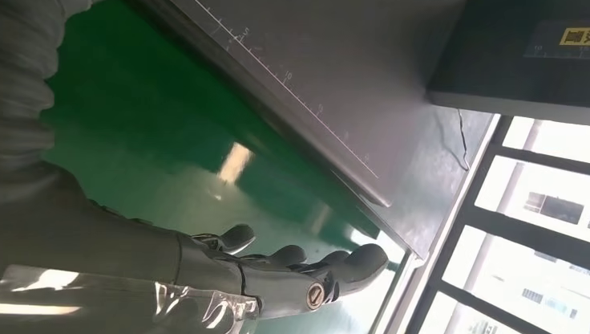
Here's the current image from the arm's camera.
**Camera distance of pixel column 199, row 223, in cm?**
It's roughly 28.1 centimetres from the lens.

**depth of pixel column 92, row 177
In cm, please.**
Close to 21.0 centimetres.

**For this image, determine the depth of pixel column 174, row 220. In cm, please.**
Approximately 26.3 centimetres.

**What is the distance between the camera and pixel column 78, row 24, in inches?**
Roughly 7.1 inches from the viewpoint.

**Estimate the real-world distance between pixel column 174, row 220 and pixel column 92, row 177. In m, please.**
I'd say 0.071 metres.

